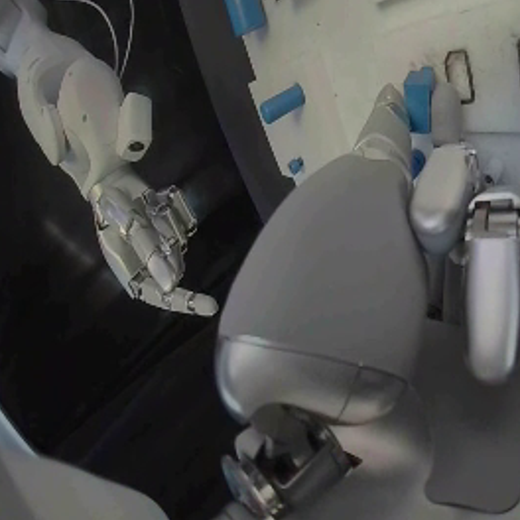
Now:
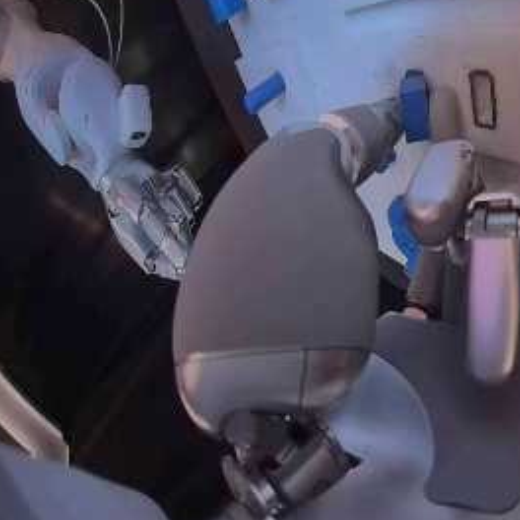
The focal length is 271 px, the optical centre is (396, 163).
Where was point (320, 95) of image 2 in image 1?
[341, 107]
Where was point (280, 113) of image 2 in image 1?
[295, 130]
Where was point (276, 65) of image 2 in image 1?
[296, 77]
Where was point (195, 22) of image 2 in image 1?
[207, 52]
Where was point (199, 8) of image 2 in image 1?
[213, 36]
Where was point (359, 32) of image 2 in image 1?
[393, 25]
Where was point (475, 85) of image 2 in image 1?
out of view
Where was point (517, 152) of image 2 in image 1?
out of view
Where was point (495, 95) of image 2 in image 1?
out of view
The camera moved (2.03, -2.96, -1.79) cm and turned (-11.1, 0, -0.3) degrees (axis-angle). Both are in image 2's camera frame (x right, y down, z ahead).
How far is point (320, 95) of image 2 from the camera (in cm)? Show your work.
Match in image 1: (341, 107)
Lens distortion: too large to triangulate
Estimated depth: about 21.3 cm
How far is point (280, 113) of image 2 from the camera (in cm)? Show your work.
Match in image 1: (295, 130)
Lens distortion: too large to triangulate
Estimated depth: about 25.9 cm
